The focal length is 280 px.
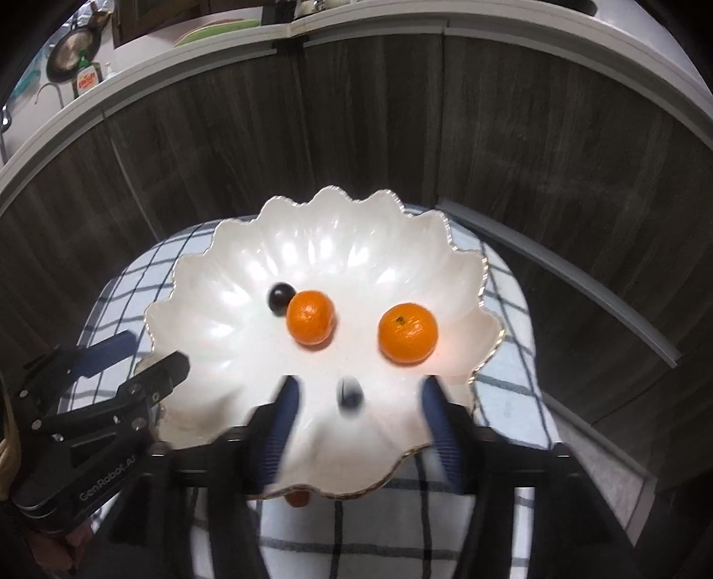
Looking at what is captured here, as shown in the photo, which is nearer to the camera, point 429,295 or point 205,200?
point 429,295

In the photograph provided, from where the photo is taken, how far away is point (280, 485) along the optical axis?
4.65 inches

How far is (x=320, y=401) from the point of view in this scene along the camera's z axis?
0.655 feet

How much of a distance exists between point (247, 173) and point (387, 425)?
621mm

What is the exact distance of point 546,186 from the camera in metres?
0.31

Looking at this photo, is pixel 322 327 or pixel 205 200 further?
pixel 205 200

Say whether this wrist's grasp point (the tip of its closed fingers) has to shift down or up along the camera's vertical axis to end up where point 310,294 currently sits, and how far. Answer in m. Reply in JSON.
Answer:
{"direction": "up", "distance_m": 0.046}

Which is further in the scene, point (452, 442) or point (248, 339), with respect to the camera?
point (248, 339)

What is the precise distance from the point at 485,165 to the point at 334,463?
1.450ft

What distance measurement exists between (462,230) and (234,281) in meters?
0.28

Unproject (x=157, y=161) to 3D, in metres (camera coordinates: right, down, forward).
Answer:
(-0.401, -0.289, 0.376)

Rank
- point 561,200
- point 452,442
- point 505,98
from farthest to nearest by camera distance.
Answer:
point 561,200
point 505,98
point 452,442

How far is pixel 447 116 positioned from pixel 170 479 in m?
0.50

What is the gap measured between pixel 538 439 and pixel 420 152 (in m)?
0.47

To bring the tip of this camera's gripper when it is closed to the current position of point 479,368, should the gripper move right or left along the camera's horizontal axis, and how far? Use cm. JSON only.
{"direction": "right", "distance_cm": 7.0}

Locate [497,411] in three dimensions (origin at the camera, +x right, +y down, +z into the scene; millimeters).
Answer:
(105, 80, 182)

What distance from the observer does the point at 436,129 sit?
1.238 ft

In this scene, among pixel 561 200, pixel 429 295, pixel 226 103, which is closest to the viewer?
pixel 429 295

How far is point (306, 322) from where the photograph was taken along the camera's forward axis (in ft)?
0.67

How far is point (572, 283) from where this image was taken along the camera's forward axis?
0.36 metres

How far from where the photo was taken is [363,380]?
8.18 inches

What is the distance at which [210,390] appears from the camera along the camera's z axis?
0.652ft

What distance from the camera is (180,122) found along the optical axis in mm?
363

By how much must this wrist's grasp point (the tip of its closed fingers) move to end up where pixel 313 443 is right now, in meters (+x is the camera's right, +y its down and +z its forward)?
(-0.034, 0.060, 0.046)

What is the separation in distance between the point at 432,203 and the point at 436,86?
0.23 meters

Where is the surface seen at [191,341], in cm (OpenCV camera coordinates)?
(-15.5, 3.2, 21.8)

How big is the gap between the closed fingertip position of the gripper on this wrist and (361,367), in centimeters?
8.7
